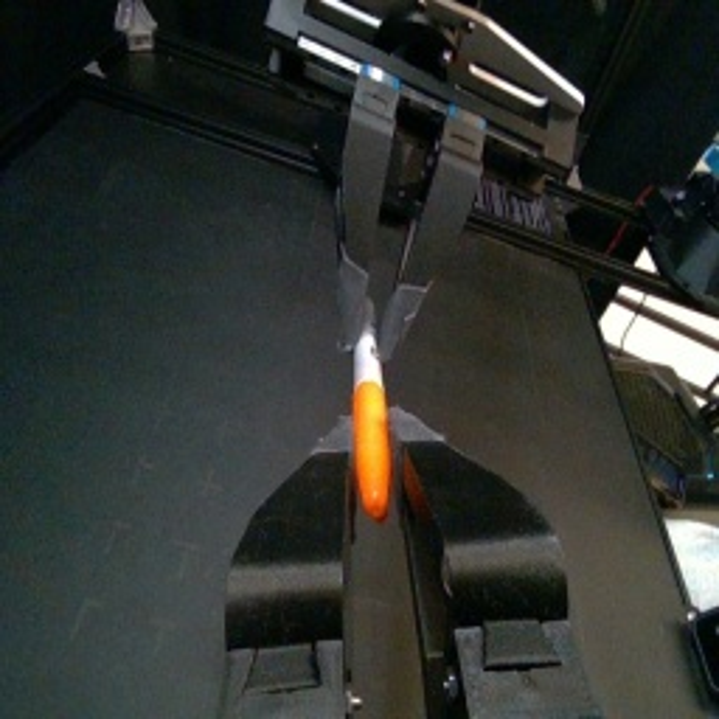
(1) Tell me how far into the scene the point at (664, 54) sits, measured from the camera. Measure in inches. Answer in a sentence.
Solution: Relative to the camera, the point at (664, 54) sits at a depth of 26.3 inches.
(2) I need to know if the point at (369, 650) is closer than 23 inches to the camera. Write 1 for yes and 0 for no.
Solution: 1
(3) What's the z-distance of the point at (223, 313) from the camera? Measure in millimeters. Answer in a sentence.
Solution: The point at (223, 313) sits 441 millimeters from the camera.
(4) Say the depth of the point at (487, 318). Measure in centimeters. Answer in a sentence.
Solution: In camera coordinates, the point at (487, 318) has a depth of 54.5 centimeters.
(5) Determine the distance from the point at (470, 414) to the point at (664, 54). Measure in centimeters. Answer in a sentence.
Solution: The distance separating the point at (470, 414) and the point at (664, 54) is roughly 57.4 centimeters.
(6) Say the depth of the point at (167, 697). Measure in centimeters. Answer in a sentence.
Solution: From the viewpoint of this photo, the point at (167, 697) is 26.6 centimeters away.
